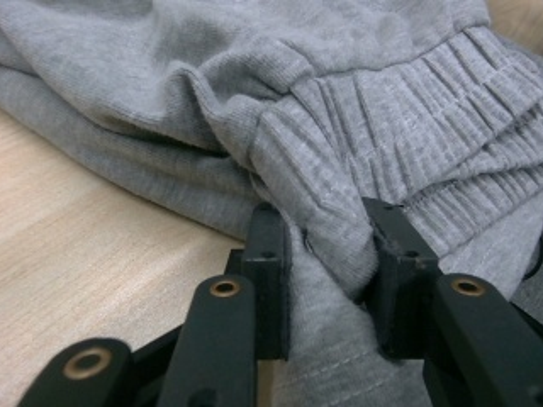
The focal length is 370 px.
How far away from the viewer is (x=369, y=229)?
0.087m

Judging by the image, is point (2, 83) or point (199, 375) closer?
point (199, 375)

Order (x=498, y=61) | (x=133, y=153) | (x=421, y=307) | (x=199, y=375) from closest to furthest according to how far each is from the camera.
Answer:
(x=199, y=375) → (x=421, y=307) → (x=133, y=153) → (x=498, y=61)

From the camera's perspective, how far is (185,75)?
3.91 inches

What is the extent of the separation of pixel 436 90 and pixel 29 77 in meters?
0.131

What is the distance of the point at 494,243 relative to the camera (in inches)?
4.21

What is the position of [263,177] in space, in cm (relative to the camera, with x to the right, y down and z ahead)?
(-0.2, -0.7, 9.7)

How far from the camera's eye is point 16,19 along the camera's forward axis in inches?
4.43

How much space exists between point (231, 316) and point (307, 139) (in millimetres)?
50

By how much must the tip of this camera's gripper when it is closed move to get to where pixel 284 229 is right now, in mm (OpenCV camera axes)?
(-13, -1, -22)

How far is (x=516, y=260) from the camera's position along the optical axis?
0.343ft

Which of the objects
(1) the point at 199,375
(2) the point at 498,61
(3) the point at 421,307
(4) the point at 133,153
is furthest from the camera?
(2) the point at 498,61

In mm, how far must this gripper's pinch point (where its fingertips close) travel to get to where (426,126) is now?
50

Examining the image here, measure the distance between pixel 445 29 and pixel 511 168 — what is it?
0.064 m

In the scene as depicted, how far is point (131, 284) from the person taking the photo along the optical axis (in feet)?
0.352

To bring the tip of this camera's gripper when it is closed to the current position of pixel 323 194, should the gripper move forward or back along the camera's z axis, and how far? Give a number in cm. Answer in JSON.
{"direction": "back", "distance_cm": 2.4}

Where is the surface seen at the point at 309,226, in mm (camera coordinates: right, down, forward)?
(9, 6, 90)

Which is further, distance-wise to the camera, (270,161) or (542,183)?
(542,183)

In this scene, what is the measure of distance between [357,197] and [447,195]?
0.037 m

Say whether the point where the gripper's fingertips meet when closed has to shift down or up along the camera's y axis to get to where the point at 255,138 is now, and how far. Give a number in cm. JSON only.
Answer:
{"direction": "up", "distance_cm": 2.4}

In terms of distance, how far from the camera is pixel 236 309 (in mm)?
64

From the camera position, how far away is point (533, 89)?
0.123 m

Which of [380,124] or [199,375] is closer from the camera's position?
[199,375]

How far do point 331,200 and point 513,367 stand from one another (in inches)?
1.96

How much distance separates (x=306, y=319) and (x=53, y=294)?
0.226ft

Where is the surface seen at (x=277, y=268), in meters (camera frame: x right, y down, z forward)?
(0.001, 0.013, 0.076)

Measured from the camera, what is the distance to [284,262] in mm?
79
